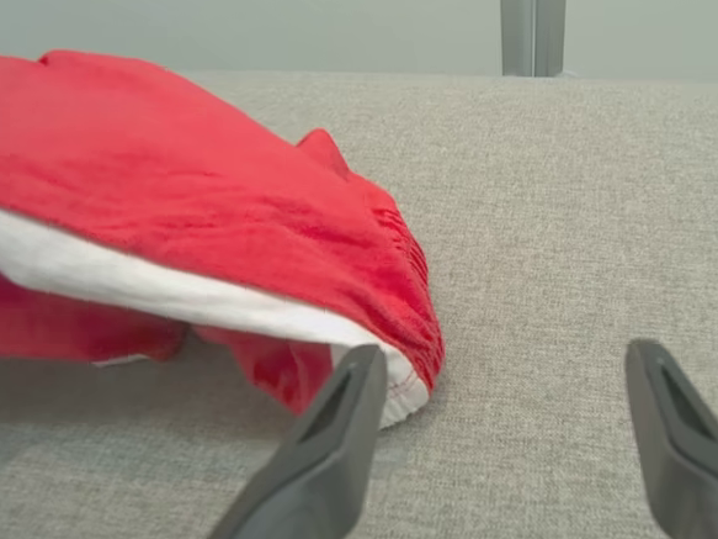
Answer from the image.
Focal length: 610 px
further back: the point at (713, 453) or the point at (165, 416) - The point at (165, 416)
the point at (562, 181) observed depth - 26 cm
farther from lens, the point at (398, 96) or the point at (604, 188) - The point at (398, 96)
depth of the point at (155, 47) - 80 cm
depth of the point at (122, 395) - 21 cm
